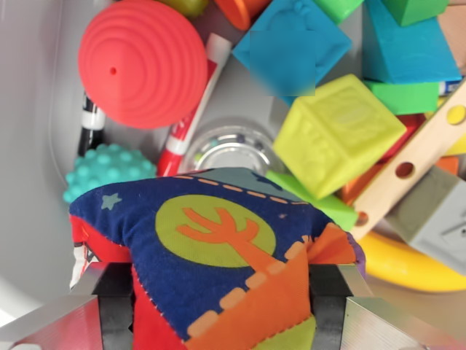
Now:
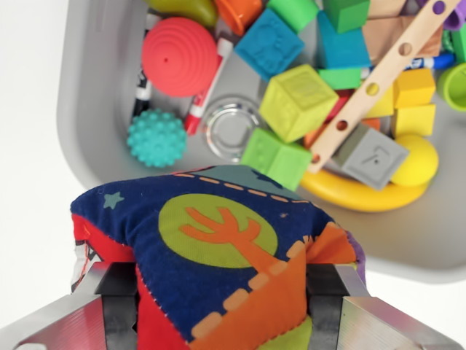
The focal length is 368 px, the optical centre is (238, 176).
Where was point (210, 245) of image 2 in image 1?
moved
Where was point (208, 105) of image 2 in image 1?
[195, 137]
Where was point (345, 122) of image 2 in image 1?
[410, 165]
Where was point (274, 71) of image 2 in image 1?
[300, 86]
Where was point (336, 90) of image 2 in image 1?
[399, 117]
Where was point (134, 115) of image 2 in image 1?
[78, 154]
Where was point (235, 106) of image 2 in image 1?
[236, 137]
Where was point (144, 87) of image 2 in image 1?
[92, 110]
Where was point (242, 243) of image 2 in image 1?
moved
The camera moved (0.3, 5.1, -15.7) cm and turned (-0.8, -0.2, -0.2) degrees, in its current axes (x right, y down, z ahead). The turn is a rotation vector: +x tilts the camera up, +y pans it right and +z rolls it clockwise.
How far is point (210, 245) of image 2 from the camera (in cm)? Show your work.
Match in image 1: it moved, so can't triangulate
Depth by eye ≈ 9.7 cm
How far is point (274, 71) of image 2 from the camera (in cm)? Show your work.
Match in image 1: (300, 86)
Lens distortion: small
With the camera's turn undone = (300, 86) rotated by (0.8, 0.2, 0.2) degrees = (302, 81)
Parallax in x = 302 − 274 = 28 px
Pixels from centre = 302 − 238 = 64 px
Depth = (focal length × move right − pixels from centre × move ahead) / parallax = (368 × 0.3 − 64 × (-15.7)) / 28 = (110.4 − (-1004.8)) / 28 = 1115.2 / 28 = 39.8 cm
